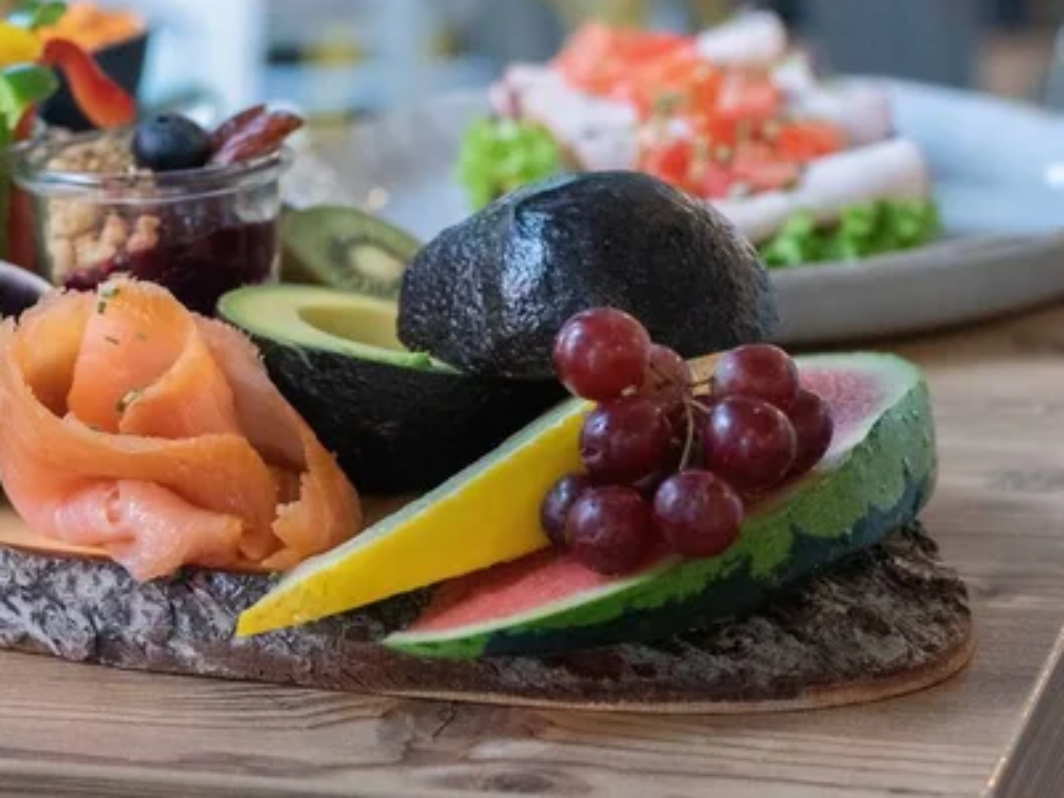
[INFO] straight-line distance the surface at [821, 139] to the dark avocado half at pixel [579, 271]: 35.5cm.
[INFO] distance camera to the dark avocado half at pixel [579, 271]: 76.0cm.
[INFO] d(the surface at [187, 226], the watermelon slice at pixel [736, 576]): 22.1cm.
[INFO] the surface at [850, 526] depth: 73.7cm.
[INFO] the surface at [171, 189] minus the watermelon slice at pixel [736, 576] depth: 15.0cm.
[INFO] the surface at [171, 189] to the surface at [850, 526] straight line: 23.2cm.
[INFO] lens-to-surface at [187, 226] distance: 87.3cm.
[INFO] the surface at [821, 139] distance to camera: 109.0cm.
